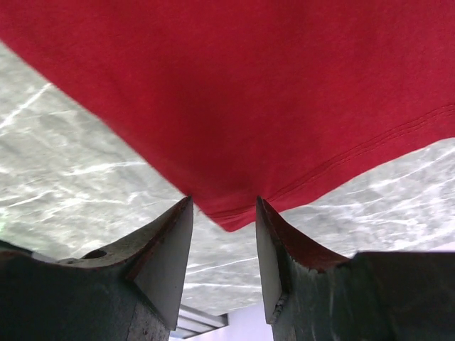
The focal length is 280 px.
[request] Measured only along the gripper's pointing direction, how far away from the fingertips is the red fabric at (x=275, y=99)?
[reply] 19 mm
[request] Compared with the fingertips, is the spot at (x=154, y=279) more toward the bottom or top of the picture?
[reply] bottom
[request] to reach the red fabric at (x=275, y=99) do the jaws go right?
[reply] yes
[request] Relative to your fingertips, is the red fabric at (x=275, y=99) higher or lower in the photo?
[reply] higher
